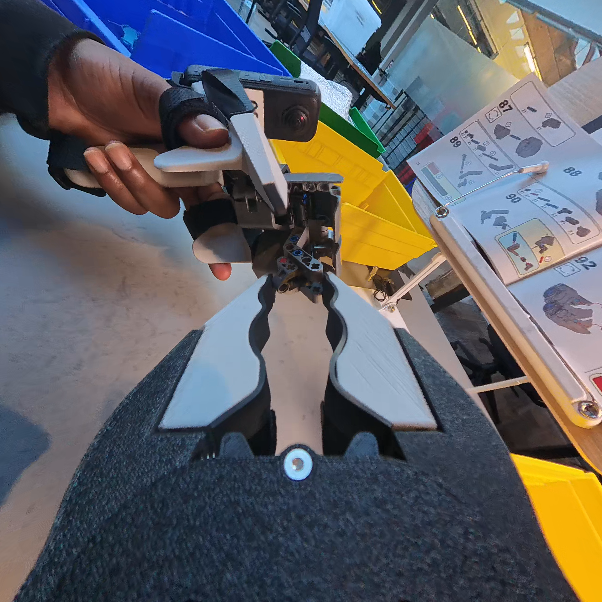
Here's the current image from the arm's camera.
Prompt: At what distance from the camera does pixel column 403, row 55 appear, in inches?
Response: 191.4 inches.

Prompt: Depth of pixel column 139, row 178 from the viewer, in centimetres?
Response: 16.8 centimetres.

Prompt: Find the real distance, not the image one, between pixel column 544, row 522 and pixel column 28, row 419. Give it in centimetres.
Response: 49.1 centimetres.

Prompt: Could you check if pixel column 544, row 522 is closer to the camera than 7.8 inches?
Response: No.

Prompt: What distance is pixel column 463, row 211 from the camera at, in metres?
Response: 0.248 metres.

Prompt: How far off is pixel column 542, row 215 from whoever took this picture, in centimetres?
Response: 21.6 centimetres.

